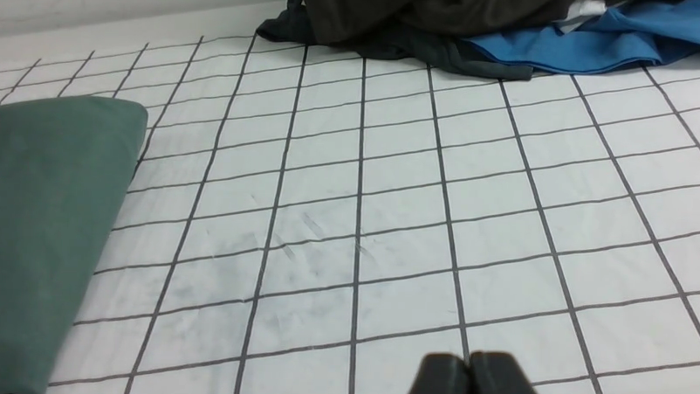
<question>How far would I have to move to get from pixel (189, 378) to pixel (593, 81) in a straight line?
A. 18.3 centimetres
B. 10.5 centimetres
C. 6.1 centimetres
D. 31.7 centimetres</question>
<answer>D</answer>
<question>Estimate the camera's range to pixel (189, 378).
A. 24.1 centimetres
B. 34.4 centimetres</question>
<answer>B</answer>
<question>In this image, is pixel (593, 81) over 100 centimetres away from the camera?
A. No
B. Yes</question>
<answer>A</answer>
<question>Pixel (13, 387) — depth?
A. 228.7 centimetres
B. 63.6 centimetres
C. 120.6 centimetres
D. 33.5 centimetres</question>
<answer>D</answer>
